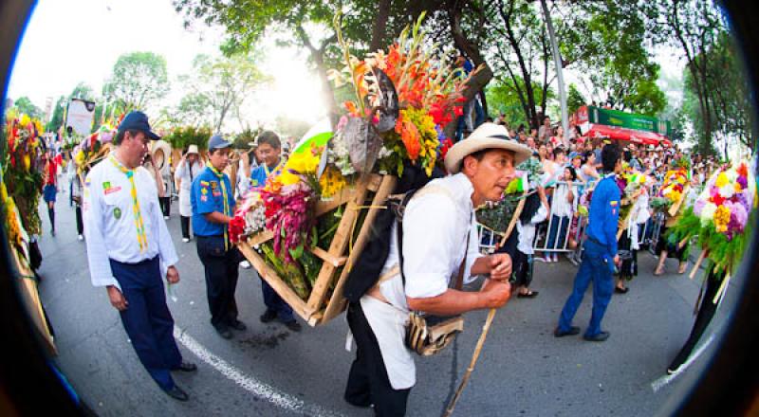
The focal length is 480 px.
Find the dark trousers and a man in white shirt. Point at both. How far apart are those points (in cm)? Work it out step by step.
Dark trousers: at (148, 318), depth ≈ 277.8 cm
Man in white shirt: at (135, 251), depth ≈ 296.1 cm
Difference across the image ≈ 41.2 cm
Depth difference = 296.1 - 277.8 = 18.3 cm
Straight-line distance = √(difference across the image² + depth difference²) = √(41.2² + 18.3²) = 45.1 cm
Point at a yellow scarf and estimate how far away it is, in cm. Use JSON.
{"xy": [134, 205], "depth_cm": 299.9}
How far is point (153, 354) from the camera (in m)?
2.838
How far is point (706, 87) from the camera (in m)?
2.396
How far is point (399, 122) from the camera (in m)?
3.031
